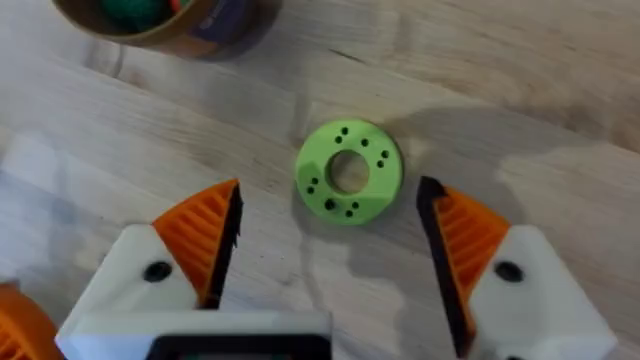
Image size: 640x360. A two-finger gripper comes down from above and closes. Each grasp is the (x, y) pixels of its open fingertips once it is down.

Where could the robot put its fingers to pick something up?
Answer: [[319, 115], [348, 170]]

